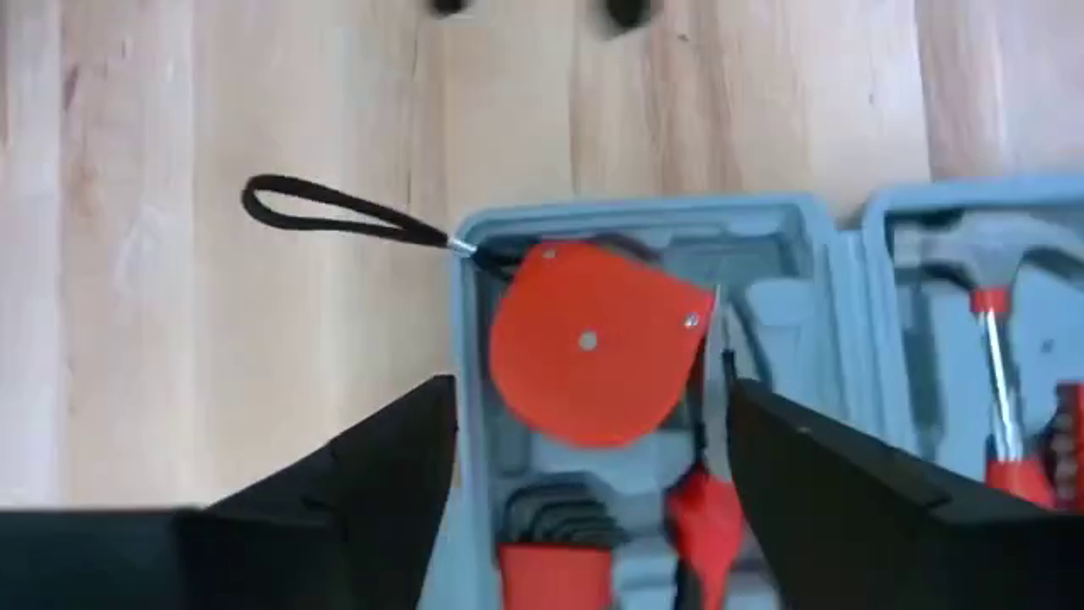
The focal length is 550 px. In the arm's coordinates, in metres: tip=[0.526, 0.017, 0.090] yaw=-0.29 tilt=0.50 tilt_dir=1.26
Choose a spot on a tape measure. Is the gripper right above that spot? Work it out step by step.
Tape measure: pixel (593, 344)
Going straight down, the gripper lands at: (581, 401)
Error right in the picture ≈ 0.003 m
Error up in the picture ≈ 0.017 m
Picture right, in the arm's axes = (cos(yaw), sin(yaw)) = (cos(-0.29), sin(-0.29)) = (0.958, -0.286)
Picture up, in the arm's axes = (-sin(yaw), cos(yaw)) = (0.286, 0.958)
Move = error right × picture right + error up × picture up = 0.003 × (0.958, -0.286) + 0.017 × (0.286, 0.958) = (0.008, 0.015) m
Goal = tip + move = (0.526, 0.017) + (0.008, 0.015) = (0.534, 0.032) m
Distance to move = √(0.008² + 0.015²) = 0.017 m
Lined up (within 0.02 m)? 0.017 < 0.02, so yes
